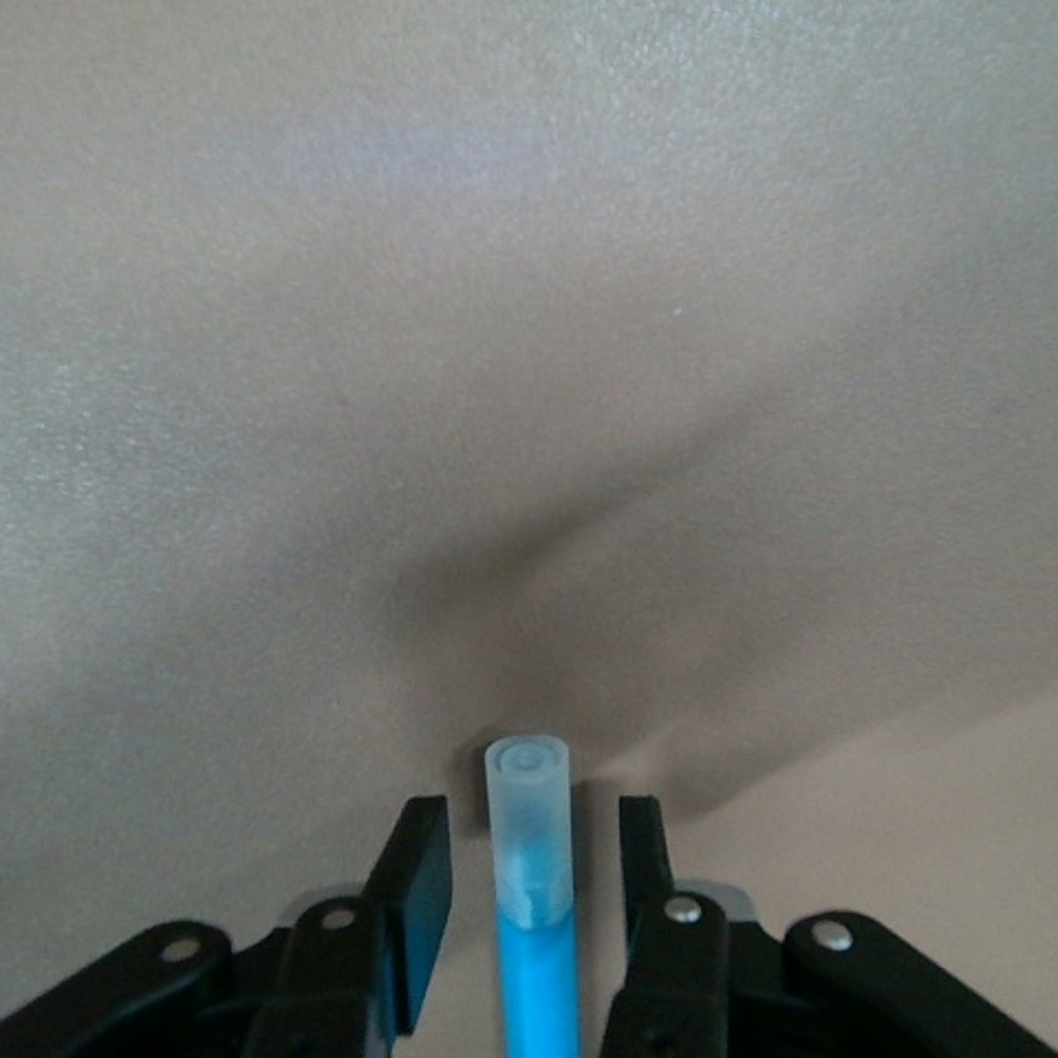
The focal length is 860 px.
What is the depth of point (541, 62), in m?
0.12
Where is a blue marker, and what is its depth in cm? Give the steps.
Location: (534, 970)
Endpoints: (494, 899), (573, 895)
Apparent size = sqrt((573 - 494)^2 + (899 - 895)^2) = 79 px
True size ≈ 1.4 cm
Distance = focal length * true size / apparent size = 860 * 1.4 / 79 = 15.2 cm
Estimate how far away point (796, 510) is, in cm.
15.0
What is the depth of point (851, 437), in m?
0.15
